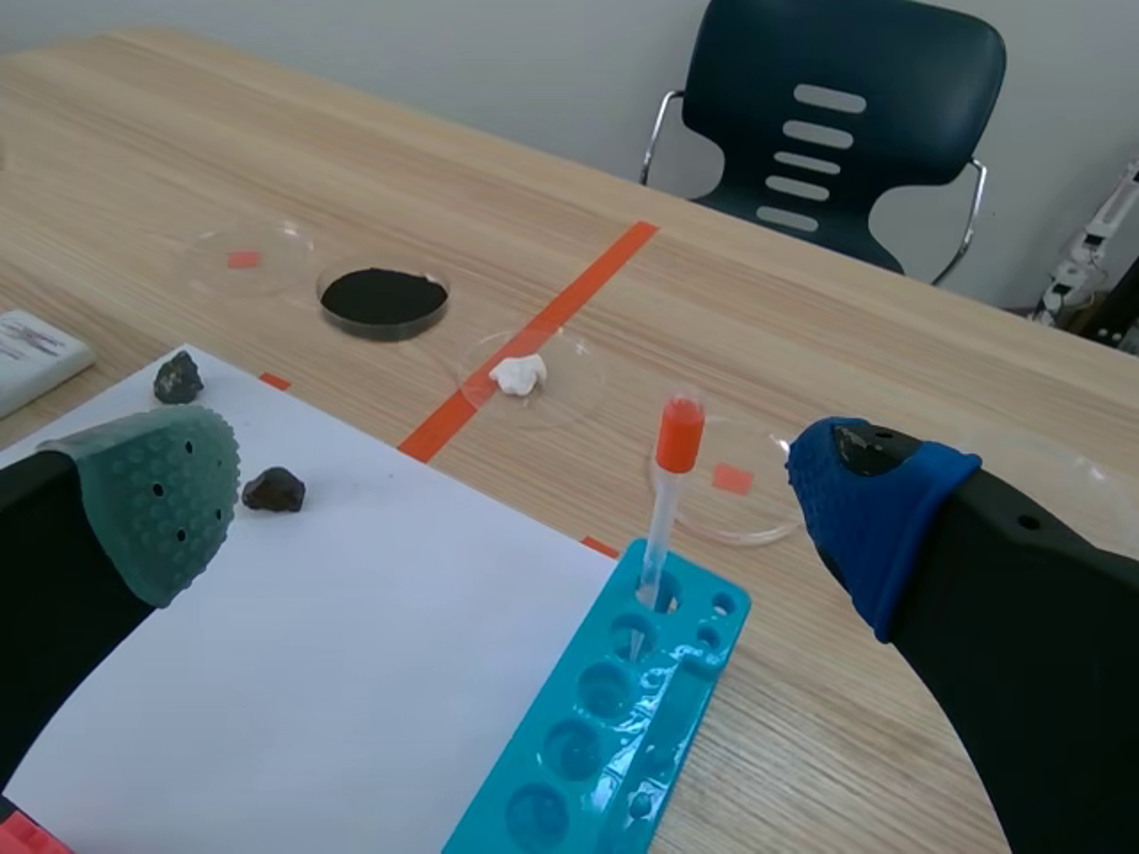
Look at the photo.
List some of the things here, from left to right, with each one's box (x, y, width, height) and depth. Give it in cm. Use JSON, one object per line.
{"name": "white paper sheet", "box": [7, 350, 607, 504], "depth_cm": 29.2}
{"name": "dark rock", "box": [153, 350, 52, 54], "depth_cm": 37.8}
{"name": "clear petri dish", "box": [180, 222, 133, 75], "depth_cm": 48.9}
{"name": "dark rock", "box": [242, 466, 64, 46], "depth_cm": 33.5}
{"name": "black powder", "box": [320, 269, 128, 71], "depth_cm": 46.5}
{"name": "blue test tube rack", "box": [443, 541, 308, 313], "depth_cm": 21.2}
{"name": "clear petri dish", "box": [456, 329, 151, 100], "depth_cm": 43.8}
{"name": "plastic dropper", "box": [637, 393, 68, 217], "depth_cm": 20.3}
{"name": "dark blue chair", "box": [641, 0, 365, 285], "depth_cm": 107.4}
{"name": "clear petri dish", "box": [676, 415, 127, 131], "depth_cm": 39.0}
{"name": "clear petri dish", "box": [959, 427, 180, 132], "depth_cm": 42.3}

